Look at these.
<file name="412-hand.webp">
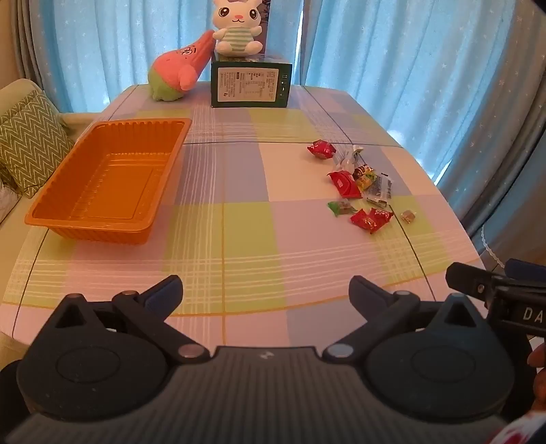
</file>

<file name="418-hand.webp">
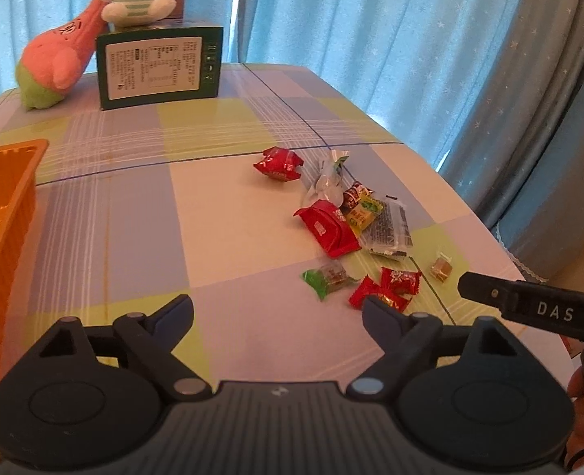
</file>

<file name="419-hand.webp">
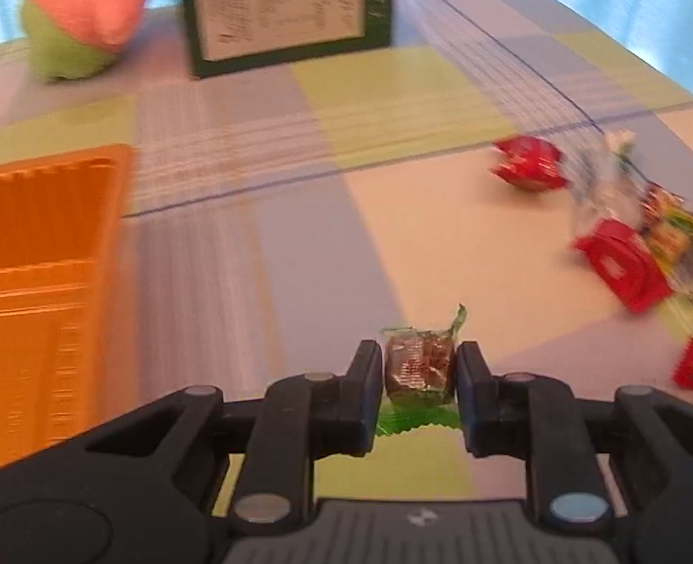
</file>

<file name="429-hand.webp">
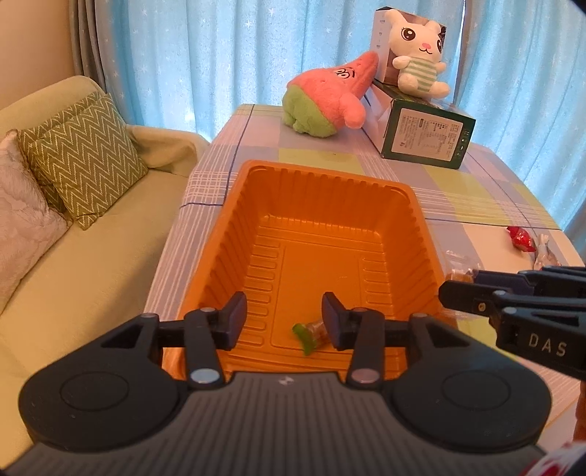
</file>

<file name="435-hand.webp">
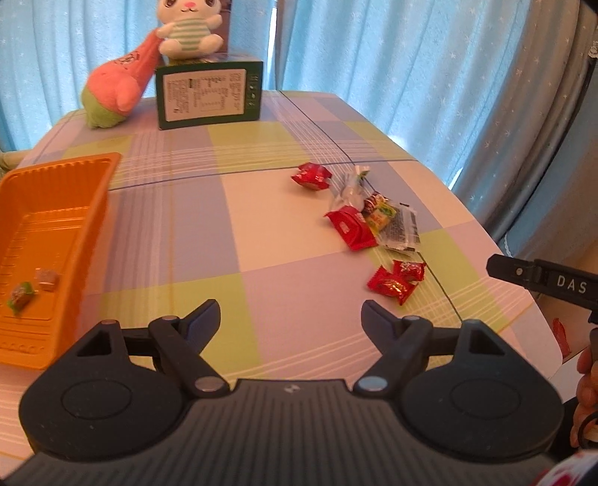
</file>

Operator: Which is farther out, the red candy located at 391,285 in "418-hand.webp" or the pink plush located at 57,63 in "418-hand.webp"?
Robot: the pink plush
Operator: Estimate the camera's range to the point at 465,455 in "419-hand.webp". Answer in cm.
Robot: 24.0 cm
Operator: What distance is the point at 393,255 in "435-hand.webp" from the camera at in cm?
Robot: 32.5 cm
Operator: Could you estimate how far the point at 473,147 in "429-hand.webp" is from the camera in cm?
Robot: 65.4 cm
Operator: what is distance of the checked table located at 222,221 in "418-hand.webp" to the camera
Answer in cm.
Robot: 28.9 cm
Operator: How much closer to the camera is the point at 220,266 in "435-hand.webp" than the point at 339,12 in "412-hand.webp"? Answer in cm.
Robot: 39.9 cm
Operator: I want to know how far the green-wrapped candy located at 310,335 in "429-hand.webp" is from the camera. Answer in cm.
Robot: 22.4 cm
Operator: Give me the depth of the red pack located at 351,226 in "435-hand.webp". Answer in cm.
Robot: 32.1 cm
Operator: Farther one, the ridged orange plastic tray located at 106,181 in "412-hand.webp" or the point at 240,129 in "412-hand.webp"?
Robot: the point at 240,129 in "412-hand.webp"
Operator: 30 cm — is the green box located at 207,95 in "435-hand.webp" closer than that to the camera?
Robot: no
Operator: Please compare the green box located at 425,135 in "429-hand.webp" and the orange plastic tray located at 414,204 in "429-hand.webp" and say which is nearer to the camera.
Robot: the orange plastic tray
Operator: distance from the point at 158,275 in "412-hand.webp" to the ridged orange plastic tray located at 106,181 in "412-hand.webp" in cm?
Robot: 23.0 cm
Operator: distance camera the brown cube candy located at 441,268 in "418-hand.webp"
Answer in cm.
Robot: 29.1 cm
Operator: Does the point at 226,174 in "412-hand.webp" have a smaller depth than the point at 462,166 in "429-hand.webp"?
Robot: yes
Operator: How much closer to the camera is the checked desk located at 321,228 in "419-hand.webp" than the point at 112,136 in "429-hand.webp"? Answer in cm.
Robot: 46.2 cm
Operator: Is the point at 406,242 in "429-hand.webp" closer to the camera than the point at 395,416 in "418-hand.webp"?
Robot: no
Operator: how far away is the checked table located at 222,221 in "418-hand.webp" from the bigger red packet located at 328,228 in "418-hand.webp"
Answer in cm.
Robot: 10.2 cm
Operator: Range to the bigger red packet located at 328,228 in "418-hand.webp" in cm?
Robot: 28.7 cm
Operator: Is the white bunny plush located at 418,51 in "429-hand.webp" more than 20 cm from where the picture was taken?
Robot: yes
